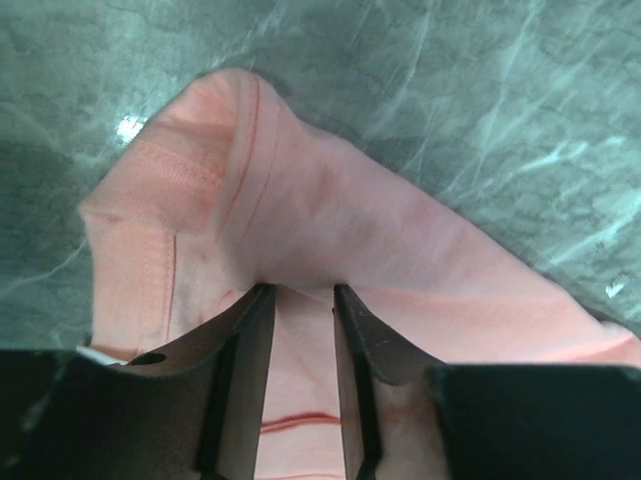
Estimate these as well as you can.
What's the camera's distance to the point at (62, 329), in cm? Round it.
Close to 16 cm.

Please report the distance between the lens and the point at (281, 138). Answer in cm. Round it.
It's roughly 13 cm from the lens.

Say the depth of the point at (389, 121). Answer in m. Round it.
It's roughly 0.13 m from the lens.

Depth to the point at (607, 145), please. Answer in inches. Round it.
I'd say 6 in.

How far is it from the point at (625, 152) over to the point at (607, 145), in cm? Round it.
I'd say 1 cm.

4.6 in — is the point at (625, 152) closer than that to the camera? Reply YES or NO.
NO.

